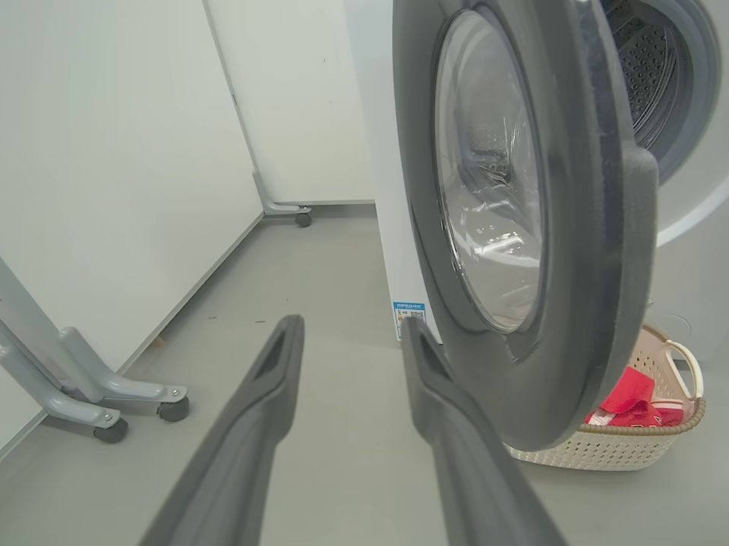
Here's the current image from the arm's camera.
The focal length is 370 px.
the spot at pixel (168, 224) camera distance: 94.7 cm
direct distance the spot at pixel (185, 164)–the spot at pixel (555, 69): 104.1 cm
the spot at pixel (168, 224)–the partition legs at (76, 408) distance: 47.1 cm
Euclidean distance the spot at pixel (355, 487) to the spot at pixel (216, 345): 48.3 cm
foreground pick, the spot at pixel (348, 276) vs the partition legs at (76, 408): the partition legs at (76, 408)
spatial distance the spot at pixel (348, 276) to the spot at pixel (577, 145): 87.4 cm
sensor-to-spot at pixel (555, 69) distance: 13.8 cm
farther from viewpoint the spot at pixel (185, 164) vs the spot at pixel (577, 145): the spot at pixel (185, 164)
